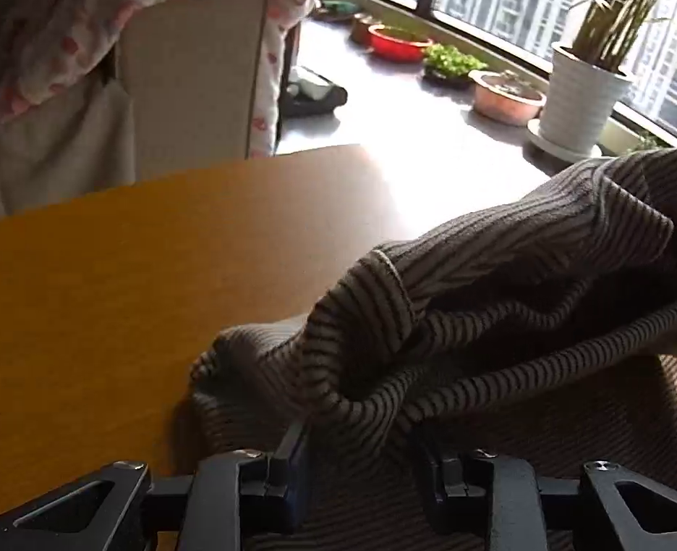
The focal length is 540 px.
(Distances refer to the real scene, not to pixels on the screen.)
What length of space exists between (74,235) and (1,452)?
16.6 centimetres

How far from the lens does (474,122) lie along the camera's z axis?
2188mm

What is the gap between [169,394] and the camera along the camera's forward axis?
0.814 feet

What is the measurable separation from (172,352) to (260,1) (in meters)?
0.673

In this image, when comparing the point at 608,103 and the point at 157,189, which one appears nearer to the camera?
the point at 157,189

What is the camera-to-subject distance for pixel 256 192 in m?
0.403

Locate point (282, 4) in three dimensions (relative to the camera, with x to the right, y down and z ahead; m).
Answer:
(-0.092, -0.431, 0.785)

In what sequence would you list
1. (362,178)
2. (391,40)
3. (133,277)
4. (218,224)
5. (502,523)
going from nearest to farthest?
(502,523) → (133,277) → (218,224) → (362,178) → (391,40)

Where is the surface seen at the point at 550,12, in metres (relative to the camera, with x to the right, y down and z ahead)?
(1.017, -1.299, 2.290)

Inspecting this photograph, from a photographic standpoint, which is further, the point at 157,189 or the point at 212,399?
the point at 157,189

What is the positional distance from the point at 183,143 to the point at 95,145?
0.157 m

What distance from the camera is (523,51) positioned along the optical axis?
2469 mm

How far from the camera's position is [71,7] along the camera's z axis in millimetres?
606

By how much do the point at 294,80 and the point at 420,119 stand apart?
55.4cm

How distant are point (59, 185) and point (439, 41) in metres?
2.532

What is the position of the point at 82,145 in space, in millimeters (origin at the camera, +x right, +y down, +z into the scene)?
(-377, -193, 722)

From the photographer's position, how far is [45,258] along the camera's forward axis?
1.005 ft

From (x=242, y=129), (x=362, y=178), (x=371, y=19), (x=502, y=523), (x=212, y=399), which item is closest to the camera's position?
(x=502, y=523)

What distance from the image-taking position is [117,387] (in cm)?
24.5

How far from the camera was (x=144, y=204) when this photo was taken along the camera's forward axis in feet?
1.204

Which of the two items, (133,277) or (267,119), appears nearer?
(133,277)

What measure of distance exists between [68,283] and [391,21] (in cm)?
314.2

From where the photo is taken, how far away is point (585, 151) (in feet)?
6.316
